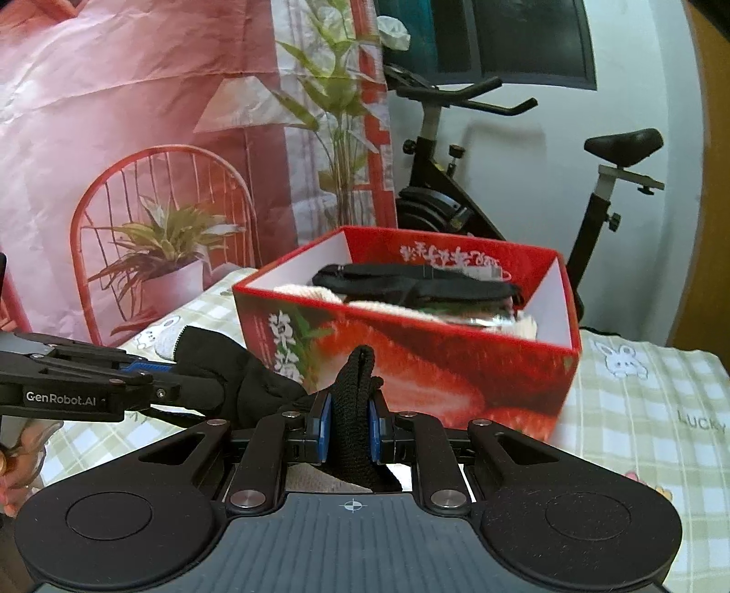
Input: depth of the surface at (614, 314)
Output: About 100.4cm.
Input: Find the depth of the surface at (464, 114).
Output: About 109.7cm.
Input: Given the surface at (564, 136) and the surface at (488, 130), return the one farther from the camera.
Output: The surface at (488, 130).
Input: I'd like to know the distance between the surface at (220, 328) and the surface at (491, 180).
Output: About 112.0cm.
